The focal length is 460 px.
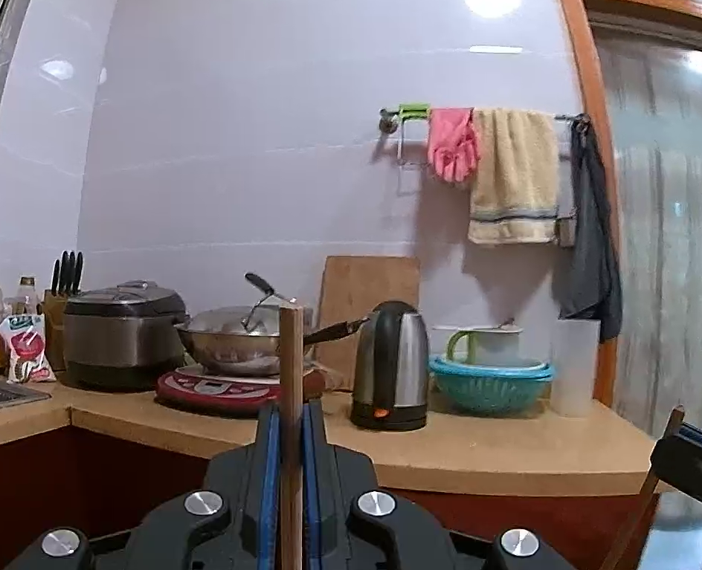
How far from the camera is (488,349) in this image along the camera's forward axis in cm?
97.5

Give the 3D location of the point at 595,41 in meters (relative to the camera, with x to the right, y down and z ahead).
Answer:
(0.922, -0.881, 1.333)

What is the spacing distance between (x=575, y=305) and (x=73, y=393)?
1175 millimetres

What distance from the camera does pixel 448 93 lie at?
1.21 metres

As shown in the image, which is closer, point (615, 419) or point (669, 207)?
point (615, 419)

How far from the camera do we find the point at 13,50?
1.05 m

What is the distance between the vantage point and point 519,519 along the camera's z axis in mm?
591

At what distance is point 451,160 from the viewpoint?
1.08 m

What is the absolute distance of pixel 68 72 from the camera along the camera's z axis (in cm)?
131.8

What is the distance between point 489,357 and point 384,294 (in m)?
0.33

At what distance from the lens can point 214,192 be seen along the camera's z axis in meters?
1.34

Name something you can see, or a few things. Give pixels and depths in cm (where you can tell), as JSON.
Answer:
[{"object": "L-shaped counter", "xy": [478, 454], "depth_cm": 67.6}, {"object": "glass door", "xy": [686, 305]}]

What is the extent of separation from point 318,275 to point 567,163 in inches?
29.90

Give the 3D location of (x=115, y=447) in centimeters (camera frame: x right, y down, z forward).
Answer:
(-43.6, 30.8, 74.0)

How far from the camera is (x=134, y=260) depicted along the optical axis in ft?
4.54

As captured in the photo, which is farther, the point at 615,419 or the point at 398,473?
the point at 615,419

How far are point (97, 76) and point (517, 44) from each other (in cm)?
152.5
